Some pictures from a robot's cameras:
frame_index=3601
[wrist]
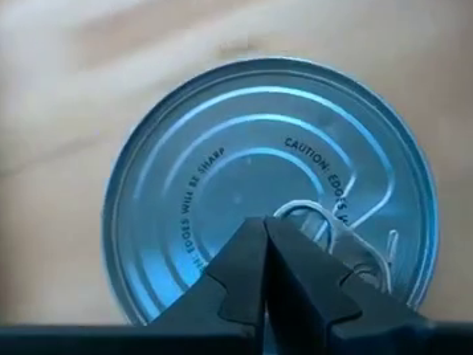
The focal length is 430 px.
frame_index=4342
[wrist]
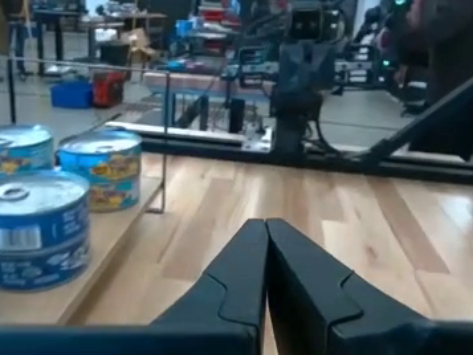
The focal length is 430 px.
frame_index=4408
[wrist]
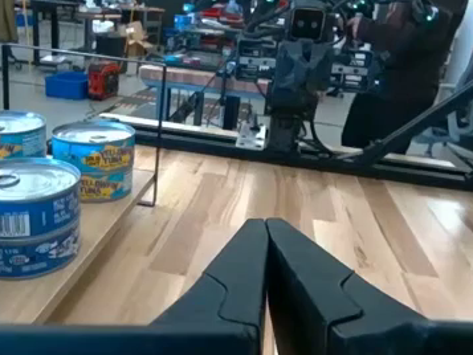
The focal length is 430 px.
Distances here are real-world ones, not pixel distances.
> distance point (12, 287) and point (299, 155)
0.549 m
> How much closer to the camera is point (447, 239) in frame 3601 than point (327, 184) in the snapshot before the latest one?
0.581 m
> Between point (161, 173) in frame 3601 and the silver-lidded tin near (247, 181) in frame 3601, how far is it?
0.026 m
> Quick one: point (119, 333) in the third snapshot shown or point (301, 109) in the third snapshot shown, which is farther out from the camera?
point (301, 109) in the third snapshot shown
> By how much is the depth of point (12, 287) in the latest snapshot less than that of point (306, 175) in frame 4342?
0.426 m
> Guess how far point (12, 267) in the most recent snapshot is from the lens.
0.304 m
